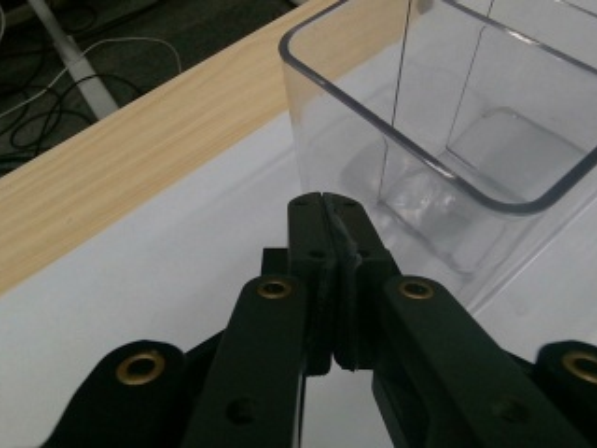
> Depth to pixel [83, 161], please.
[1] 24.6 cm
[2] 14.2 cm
[1] 24.6 cm
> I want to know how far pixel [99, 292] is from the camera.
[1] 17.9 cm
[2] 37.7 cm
[1] 17.9 cm
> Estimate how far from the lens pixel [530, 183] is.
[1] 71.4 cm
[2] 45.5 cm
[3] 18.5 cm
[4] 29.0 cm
[3] 18.5 cm
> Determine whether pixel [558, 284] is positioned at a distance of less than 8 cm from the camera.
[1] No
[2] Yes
[1] No
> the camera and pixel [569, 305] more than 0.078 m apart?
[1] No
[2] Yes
[2] Yes
